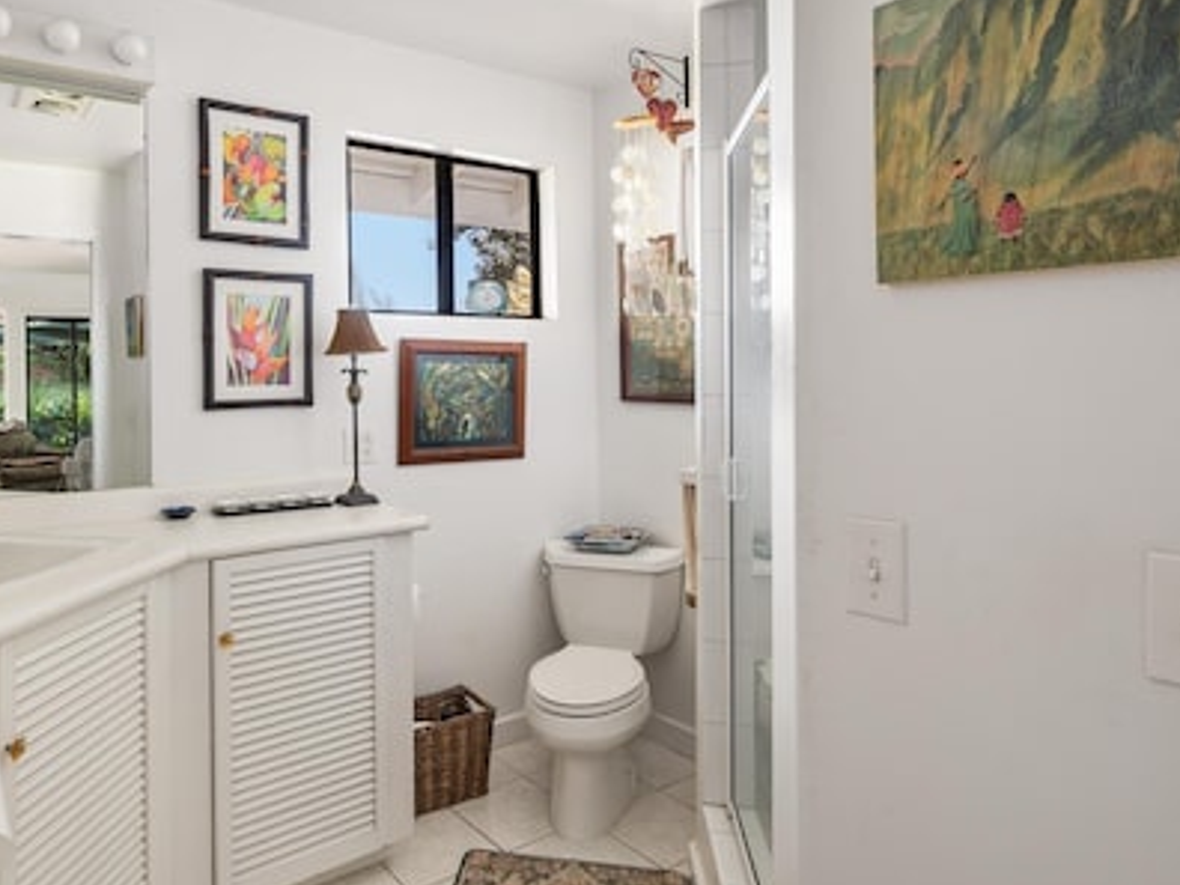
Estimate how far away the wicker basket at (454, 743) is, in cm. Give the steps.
Endpoints: (453, 685), (454, 806)
Actual size ~ 37.1 cm
Apparent size = sqrt((454 - 453)**2 + (806 - 685)**2) = 121 px
Focal length ~ 830 px
Distance from the camera = focal length * actual size / apparent size = 830 * 37.1 / 121 = 254.5 cm
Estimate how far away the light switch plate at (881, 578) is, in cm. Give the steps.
Endpoints: (879, 519), (879, 621)
Actual size ~ 13.0 cm
Apparent size = 621 - 519 = 102 px
Distance from the camera = focal length * actual size / apparent size = 830 * 13.0 / 102 = 105.8 cm
